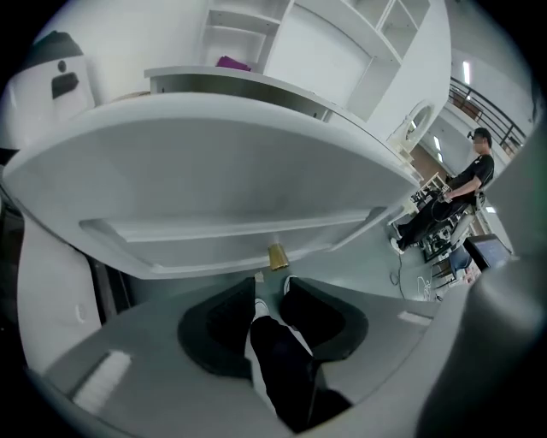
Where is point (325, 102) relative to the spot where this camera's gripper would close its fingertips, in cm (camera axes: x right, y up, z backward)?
(11.3, 32.0, -12.0)

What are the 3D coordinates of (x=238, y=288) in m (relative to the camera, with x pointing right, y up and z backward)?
(-0.023, -0.048, -0.078)

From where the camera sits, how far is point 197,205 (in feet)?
0.21

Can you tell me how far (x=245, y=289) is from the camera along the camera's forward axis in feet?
0.26

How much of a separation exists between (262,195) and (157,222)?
0.07 m

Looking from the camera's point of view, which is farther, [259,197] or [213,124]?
[259,197]

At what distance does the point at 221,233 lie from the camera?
3.36 inches

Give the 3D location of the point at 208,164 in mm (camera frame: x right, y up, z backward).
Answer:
(-26, 21, -48)

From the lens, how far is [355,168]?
0.07m

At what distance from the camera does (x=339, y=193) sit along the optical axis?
8.9 cm

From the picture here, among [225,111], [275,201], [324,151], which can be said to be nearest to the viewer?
[225,111]

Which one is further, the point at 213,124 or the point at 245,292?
the point at 245,292

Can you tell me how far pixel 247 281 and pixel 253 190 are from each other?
68 mm

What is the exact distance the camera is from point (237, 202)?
7.1 cm

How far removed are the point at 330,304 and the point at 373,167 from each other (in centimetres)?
9.0

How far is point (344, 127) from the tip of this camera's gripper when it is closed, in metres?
0.40

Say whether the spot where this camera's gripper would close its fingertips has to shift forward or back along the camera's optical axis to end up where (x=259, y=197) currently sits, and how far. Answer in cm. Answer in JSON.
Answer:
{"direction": "back", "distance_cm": 3.8}

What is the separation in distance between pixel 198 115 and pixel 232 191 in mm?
37

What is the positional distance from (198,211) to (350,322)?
0.309 ft

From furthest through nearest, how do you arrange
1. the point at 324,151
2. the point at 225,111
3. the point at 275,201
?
the point at 275,201, the point at 324,151, the point at 225,111

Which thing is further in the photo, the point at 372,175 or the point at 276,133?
the point at 372,175

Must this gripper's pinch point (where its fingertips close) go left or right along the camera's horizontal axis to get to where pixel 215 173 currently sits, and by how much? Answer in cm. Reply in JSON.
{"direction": "left", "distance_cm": 3.3}

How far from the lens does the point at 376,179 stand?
0.277 ft

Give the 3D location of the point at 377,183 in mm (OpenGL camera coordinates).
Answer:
(87, 28, -89)

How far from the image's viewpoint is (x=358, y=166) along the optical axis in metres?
0.07

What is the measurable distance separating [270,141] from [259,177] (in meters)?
0.02

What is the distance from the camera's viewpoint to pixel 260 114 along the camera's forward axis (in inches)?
1.56
